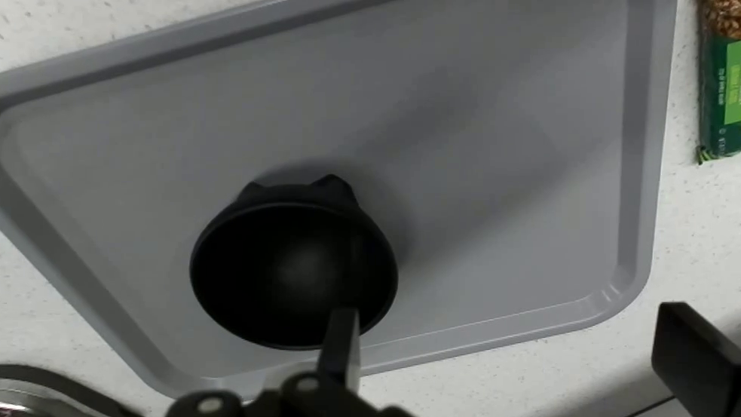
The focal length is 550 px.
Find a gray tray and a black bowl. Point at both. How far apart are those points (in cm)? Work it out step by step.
Gray tray: pixel (477, 106), depth ≈ 33.2 cm
Black bowl: pixel (293, 259), depth ≈ 34.5 cm
Difference across the image ≈ 14.6 cm
Depth difference = 34.5 - 33.2 = 1.3 cm
Total distance = √(difference across the image² + depth difference²) = √(14.6² + 1.3²) = 14.7 cm
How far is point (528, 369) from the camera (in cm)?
51.8
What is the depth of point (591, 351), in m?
0.506
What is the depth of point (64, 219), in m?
0.361
